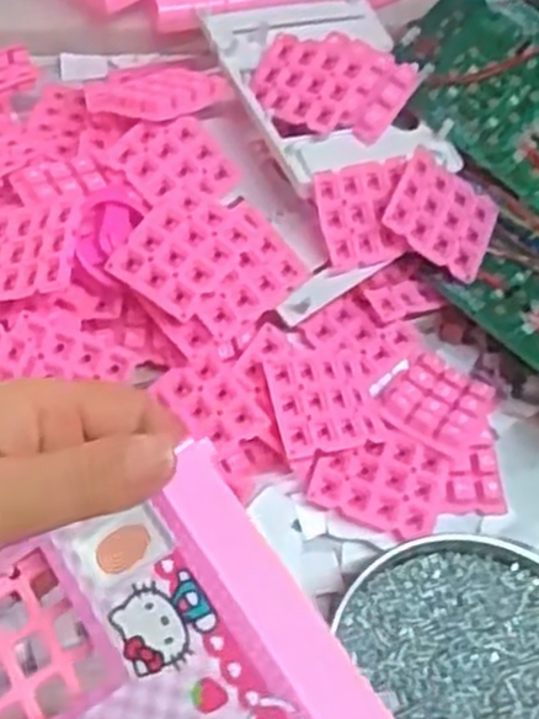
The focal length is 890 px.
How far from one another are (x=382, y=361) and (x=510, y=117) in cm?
15.4

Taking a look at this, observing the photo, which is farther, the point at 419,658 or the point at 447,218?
the point at 447,218

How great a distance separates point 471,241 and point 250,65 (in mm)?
159

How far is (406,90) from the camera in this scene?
50.7cm

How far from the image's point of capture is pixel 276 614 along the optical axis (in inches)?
10.22

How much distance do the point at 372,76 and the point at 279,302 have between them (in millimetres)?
146

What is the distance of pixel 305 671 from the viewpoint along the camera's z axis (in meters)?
0.248

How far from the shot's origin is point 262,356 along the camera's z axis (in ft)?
1.429

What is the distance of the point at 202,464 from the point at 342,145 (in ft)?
0.881

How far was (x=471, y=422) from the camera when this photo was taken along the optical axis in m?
0.455

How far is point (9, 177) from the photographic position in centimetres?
45.5

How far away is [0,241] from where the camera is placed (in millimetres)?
422

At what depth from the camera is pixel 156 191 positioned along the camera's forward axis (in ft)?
1.479

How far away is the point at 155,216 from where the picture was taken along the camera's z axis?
1.402 ft

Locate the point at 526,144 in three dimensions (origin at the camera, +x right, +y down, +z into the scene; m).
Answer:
(0.133, -0.114, 0.505)

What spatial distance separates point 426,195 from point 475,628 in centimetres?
21.4

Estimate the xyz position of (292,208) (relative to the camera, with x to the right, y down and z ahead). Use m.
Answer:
(0.010, -0.080, 0.487)

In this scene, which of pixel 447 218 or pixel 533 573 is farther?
pixel 447 218

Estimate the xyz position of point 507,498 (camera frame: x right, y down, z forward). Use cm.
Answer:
(11.5, 7.0, 45.9)

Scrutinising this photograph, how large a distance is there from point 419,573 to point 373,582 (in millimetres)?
22
